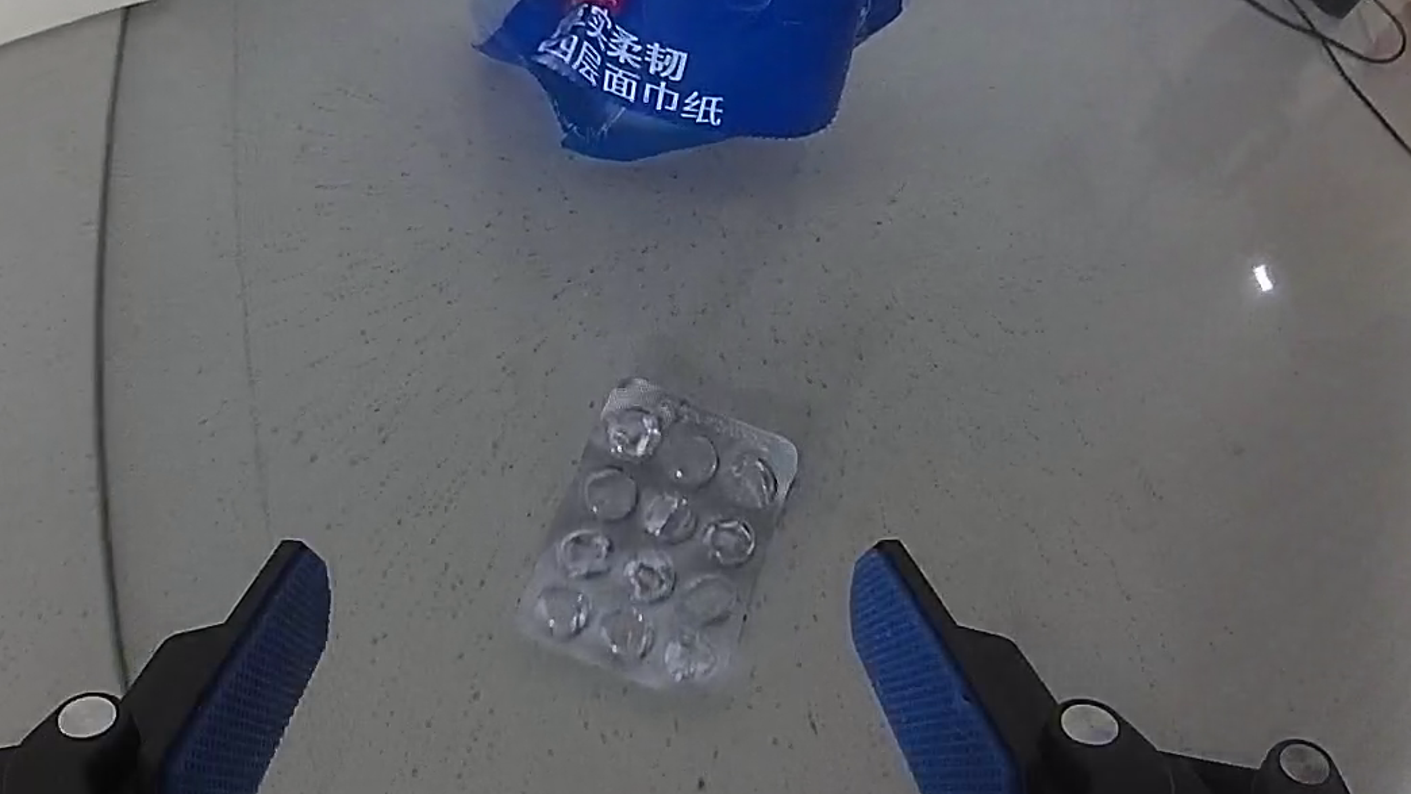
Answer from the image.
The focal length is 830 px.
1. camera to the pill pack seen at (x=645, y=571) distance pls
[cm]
21.1 cm
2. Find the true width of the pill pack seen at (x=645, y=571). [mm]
56 mm
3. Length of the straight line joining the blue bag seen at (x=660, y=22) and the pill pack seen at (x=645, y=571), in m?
0.140 m
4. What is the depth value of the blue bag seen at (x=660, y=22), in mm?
196 mm
